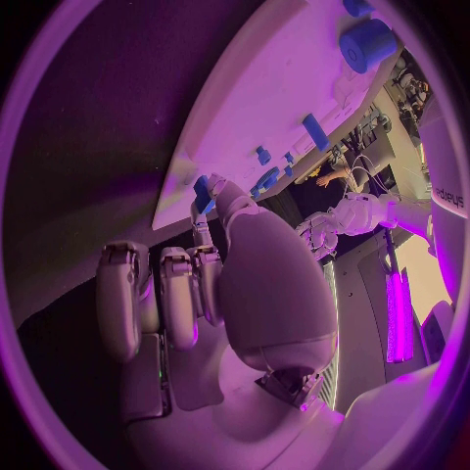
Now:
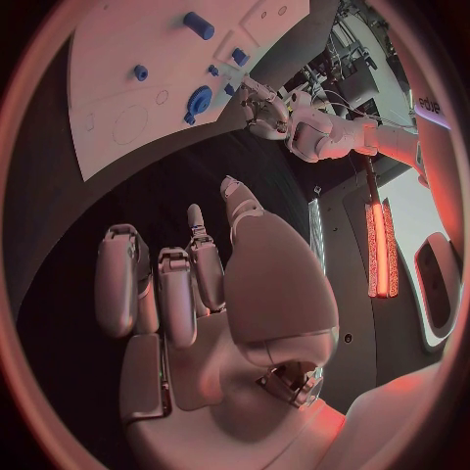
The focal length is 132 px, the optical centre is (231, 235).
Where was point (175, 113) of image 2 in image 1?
[247, 185]
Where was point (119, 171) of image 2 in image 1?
[182, 226]
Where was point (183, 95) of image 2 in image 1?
[260, 172]
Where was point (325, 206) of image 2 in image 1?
[340, 269]
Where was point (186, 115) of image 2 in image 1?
[253, 187]
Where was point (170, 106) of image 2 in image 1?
[248, 179]
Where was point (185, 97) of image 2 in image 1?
[260, 174]
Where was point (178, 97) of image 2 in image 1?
[257, 173]
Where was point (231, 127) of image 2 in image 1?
[270, 194]
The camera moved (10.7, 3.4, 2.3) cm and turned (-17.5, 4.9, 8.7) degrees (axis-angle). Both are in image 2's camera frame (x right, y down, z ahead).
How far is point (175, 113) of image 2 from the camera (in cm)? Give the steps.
In image 1: (247, 185)
Lens distortion: too large to triangulate
Depth by eye ≈ 20.9 cm
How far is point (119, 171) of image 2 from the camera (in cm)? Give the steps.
In image 1: (182, 226)
Lens distortion: too large to triangulate
Depth by eye ≈ 20.0 cm
